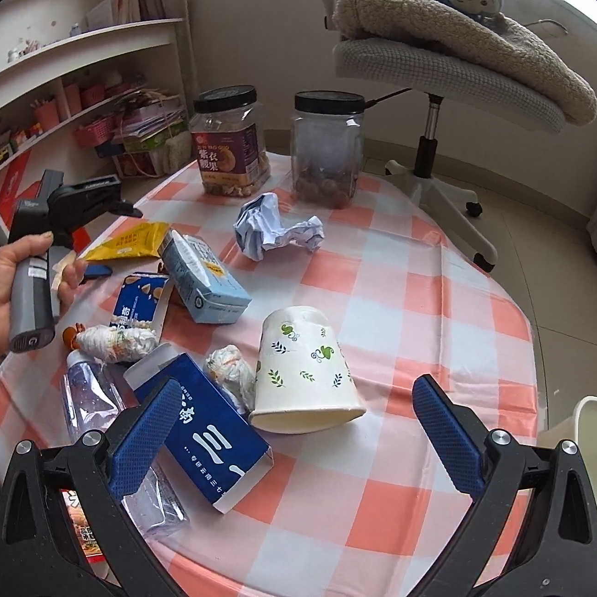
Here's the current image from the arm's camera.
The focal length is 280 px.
Not the pixel distance, the real one: how far is the light blue milk carton near (203,276) from the crumpled paper ball near (276,225)?
0.108 metres
So which is further, the dark blue carton near (212,441) or the checkered table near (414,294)?
the checkered table
In the real world, how long is the tipped-over paper cup?
0.097 metres
What depth does the camera see the tipped-over paper cup at?
0.177 metres
